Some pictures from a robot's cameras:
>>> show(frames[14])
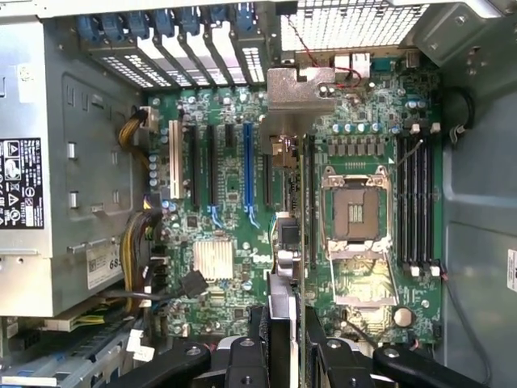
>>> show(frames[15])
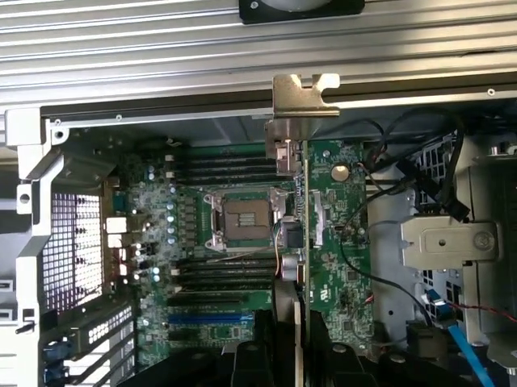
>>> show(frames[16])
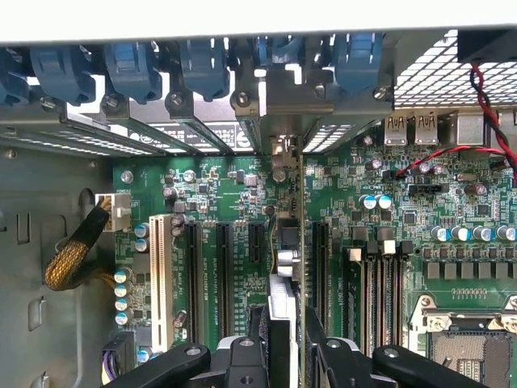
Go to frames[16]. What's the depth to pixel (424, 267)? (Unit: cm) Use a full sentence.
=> The distance from the camera to pixel (424, 267) comes out to 20.2 cm.
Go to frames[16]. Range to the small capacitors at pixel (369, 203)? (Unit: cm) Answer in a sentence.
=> The range from the camera to the small capacitors at pixel (369, 203) is 19.6 cm.
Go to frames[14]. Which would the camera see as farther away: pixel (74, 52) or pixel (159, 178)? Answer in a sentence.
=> Between pixel (159, 178) and pixel (74, 52), the one that lies farther from the camera is pixel (159, 178).
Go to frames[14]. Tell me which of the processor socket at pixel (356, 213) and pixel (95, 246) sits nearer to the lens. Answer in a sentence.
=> In the comparison between the processor socket at pixel (356, 213) and pixel (95, 246), the closer to the camera is pixel (95, 246).
